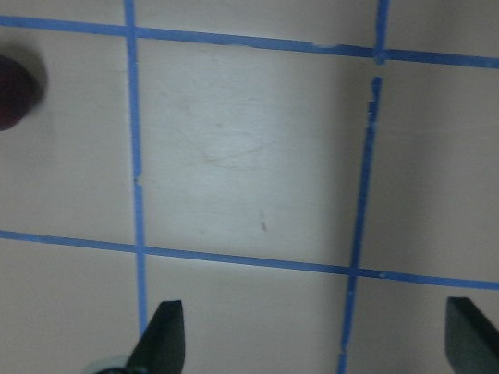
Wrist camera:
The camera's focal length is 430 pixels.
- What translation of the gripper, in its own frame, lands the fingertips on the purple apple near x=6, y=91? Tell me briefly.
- Should be 26.4 cm left, 8.8 cm up and 24.0 cm forward.
